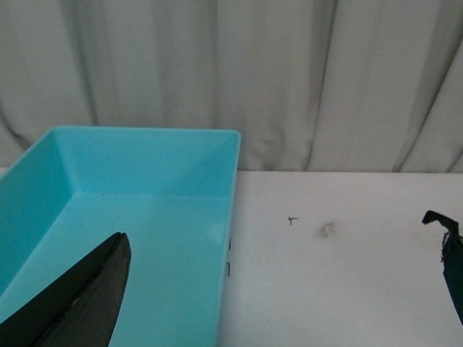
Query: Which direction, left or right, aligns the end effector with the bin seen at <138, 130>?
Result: left
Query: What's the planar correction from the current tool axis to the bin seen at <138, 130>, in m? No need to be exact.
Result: 0.14 meters to the left; 0.15 meters down
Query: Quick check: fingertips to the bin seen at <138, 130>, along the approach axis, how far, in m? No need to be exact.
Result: 0.35 meters
